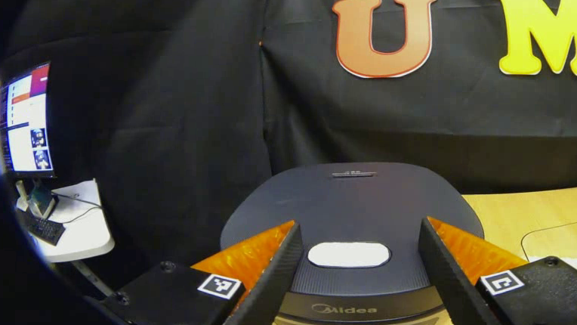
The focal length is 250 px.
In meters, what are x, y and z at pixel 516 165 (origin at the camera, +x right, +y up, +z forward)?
(0.530, -0.038, 0.377)

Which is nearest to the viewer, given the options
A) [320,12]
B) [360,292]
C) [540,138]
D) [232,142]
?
[360,292]

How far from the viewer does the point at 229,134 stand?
75.8cm

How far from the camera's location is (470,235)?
0.100 metres

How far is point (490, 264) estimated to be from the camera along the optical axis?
70 mm

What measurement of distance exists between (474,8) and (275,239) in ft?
2.131

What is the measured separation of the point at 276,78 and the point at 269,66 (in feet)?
0.163

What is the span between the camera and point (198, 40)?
2.107ft

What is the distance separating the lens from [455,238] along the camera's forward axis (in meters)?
0.104

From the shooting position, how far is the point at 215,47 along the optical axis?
67.4 cm

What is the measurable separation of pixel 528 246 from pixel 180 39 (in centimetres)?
103.8

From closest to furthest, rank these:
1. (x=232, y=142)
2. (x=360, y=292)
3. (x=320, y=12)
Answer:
(x=360, y=292)
(x=320, y=12)
(x=232, y=142)

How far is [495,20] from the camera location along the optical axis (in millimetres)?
291

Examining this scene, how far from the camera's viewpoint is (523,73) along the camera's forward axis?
29.0cm

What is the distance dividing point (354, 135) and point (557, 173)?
583 millimetres

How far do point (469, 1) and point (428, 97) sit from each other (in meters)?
0.313

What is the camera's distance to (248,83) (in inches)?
29.43

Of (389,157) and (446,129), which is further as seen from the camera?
(389,157)

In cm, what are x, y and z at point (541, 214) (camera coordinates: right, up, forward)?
(49.9, -16.5, 27.7)

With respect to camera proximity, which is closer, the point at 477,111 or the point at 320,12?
the point at 477,111

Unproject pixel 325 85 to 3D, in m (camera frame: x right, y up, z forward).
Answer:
(0.094, 0.238, 0.614)

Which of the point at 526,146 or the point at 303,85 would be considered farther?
the point at 303,85

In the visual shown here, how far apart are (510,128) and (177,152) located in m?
0.924
